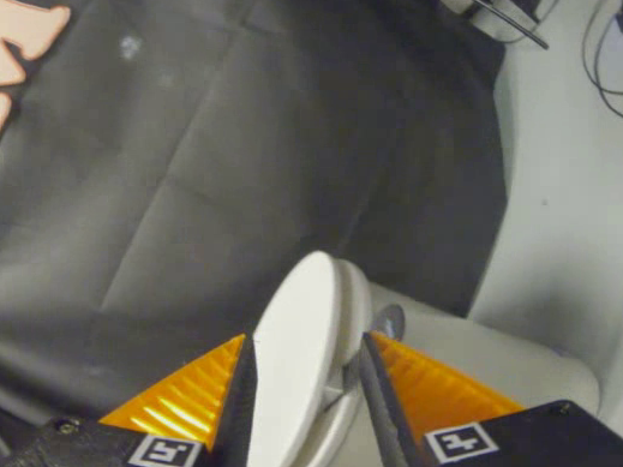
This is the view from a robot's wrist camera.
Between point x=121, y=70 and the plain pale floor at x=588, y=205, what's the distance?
75.6 centimeters

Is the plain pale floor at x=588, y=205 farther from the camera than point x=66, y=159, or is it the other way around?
point x=66, y=159

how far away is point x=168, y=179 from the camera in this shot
58.4 centimeters

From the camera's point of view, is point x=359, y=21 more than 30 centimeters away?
yep

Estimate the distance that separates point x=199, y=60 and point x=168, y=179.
23.6 centimeters

